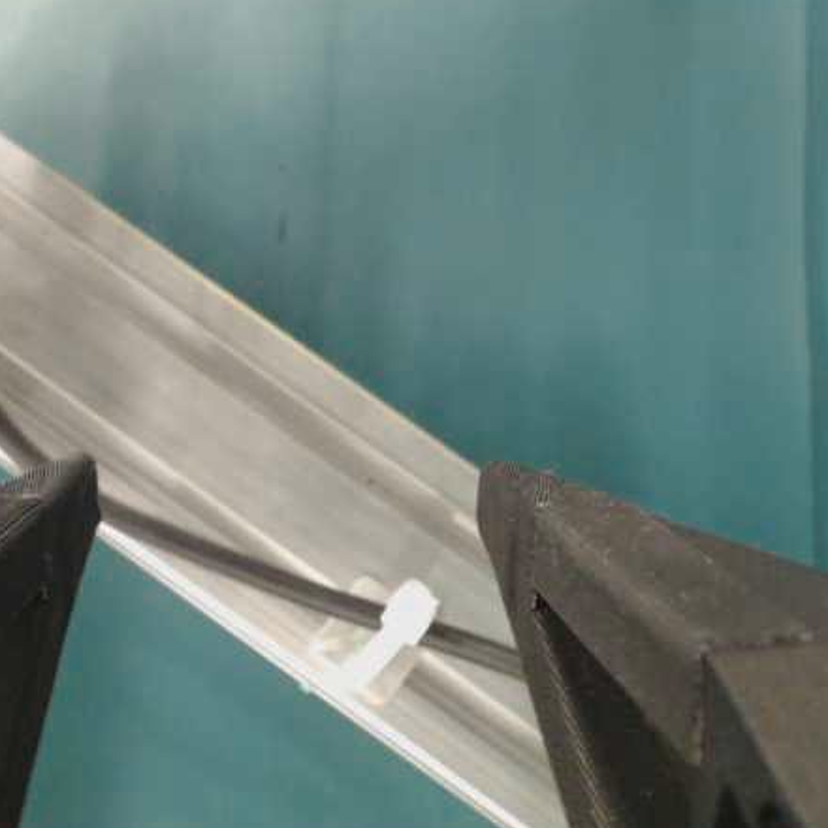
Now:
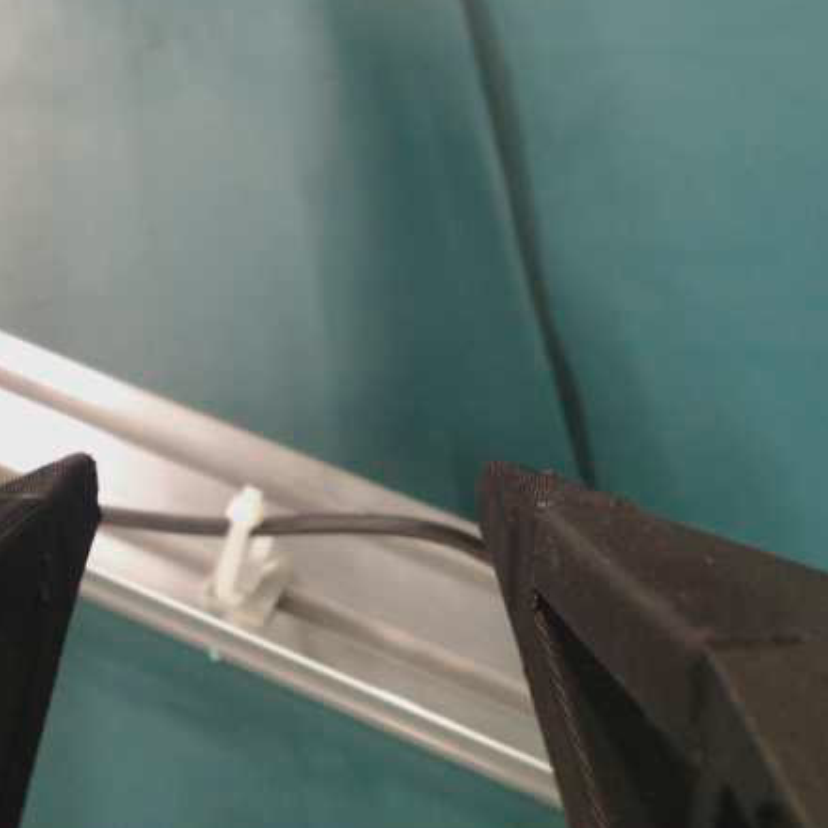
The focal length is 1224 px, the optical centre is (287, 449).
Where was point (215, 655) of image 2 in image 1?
[306, 688]
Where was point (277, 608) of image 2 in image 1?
[406, 686]
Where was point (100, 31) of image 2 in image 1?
out of view
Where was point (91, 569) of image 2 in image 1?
[171, 578]
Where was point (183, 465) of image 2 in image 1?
[314, 450]
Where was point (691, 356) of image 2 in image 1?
out of view
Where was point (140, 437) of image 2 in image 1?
[262, 397]
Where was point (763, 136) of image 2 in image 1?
out of view
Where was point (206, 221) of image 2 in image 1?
[393, 50]
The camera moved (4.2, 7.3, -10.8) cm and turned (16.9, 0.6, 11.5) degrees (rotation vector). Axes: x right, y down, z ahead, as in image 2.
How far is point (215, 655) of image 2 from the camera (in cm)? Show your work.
Match in image 1: (306, 688)
Lens distortion: small
Without the rotation = (306, 688) rotated by (-16.9, -0.6, -11.5) degrees = (386, 1087)
Disparity in y = 1087 - 655 = 432 px
Pixels from centre = 1087 - 449 = 638 px
Depth = (focal length × move down - pixels from centre × move ahead) / disparity = (1224 × 7.3 - 638 × (-10.8)) / 432 = (8935.2 - (-6890.4)) / 432 = 15825.6 / 432 = 36.6 cm
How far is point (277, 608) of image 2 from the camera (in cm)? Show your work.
Match in image 1: (406, 686)
Lens distortion: small
Without the rotation = (406, 686) rotated by (-16.9, -0.6, -11.5) degrees = (493, 1061)
Disparity in y = 1061 - 608 = 453 px
Pixels from centre = 1061 - 449 = 612 px
Depth = (focal length × move down - pixels from centre × move ahead) / disparity = (1224 × 7.3 - 612 × (-10.8)) / 453 = (8935.2 - (-6609.6)) / 453 = 15544.8 / 453 = 34.3 cm
